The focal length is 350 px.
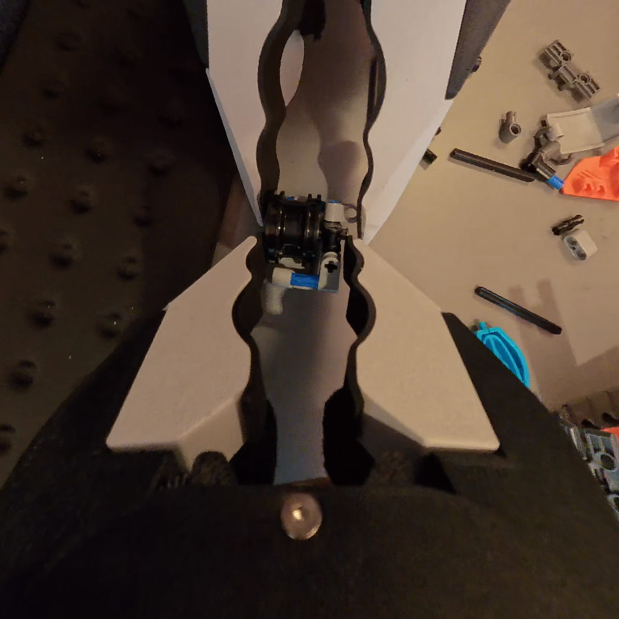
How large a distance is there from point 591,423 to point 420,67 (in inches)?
7.12

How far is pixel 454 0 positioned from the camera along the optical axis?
8.3cm

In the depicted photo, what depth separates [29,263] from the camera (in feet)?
0.41

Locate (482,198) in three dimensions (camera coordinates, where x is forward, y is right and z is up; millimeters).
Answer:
(180, 91, 60)

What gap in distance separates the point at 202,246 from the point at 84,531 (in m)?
0.10

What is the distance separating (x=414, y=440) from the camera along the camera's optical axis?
67 mm

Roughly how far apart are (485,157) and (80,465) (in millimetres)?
209

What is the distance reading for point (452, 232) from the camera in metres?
0.18

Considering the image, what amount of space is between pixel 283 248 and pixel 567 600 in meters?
0.12

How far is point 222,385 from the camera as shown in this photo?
74 mm

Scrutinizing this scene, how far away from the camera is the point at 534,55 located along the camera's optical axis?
0.19 m

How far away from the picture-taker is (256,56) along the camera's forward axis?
0.340 ft

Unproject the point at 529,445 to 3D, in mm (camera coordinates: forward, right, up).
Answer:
(66, 39, -24)

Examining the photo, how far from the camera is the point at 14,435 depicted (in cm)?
12.3

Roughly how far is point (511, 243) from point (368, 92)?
0.11m

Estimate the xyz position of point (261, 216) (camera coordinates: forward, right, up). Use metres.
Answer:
(0.144, -0.020, 0.040)

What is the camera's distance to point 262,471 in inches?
6.10

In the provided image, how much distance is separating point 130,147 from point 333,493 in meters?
0.14
